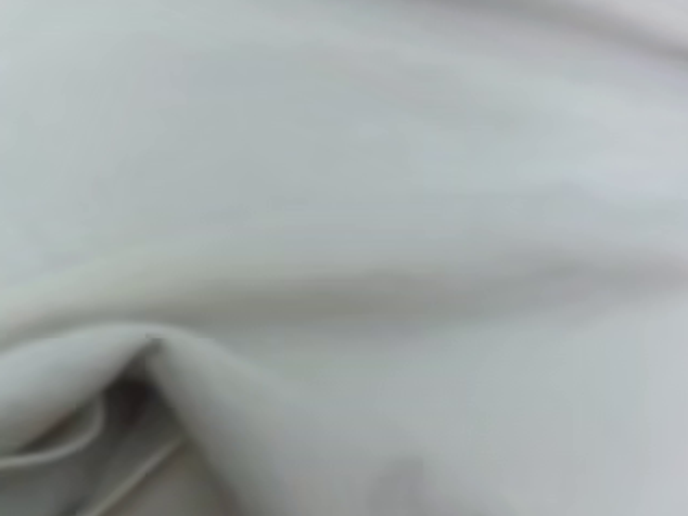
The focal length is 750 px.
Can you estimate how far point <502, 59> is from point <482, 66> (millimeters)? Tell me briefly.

The real-world distance between point <482, 66> and point <502, 59> is approximately 8 mm.

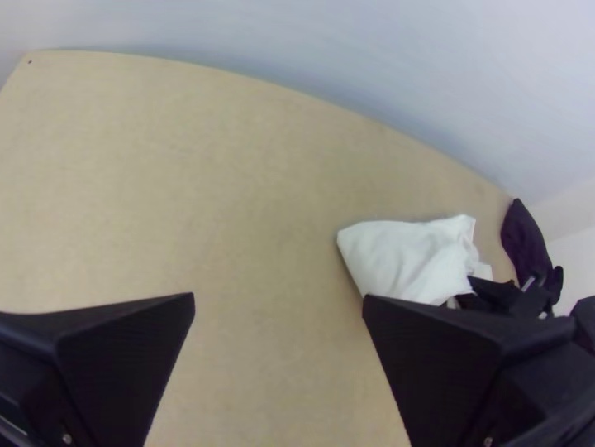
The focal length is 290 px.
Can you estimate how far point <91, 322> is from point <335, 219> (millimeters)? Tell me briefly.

The real-world distance between point <335, 219> and point <91, 322> is approximately 318 mm.

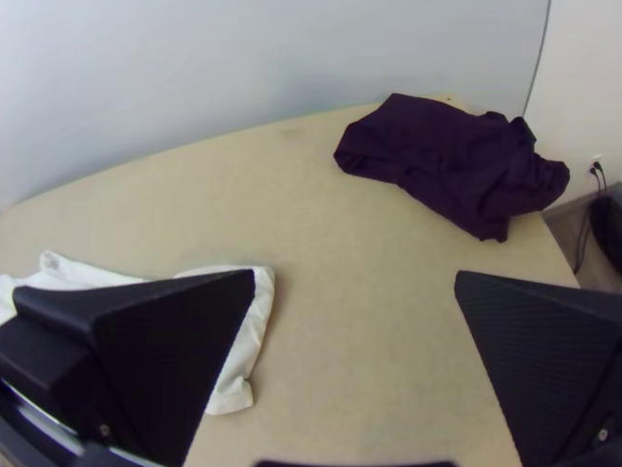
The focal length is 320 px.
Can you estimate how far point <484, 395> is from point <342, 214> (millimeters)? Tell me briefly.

The real-world distance between point <342, 214> and point <484, 395> is approximately 275 mm.

